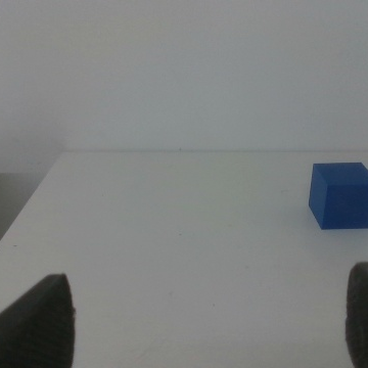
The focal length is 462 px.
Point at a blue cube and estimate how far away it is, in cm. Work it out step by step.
Position in the image: (343, 195)
Edge pixels: (344, 162), (344, 228)
Size in pixels = 228 - 162 = 66 px
True size ~ 6.8 cm
Depth = focal length * true size / size in pixels = 462 * 6.8 / 66 = 47.6 cm
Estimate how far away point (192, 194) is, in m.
0.538
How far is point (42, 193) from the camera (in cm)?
54.7
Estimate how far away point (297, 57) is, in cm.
58.8
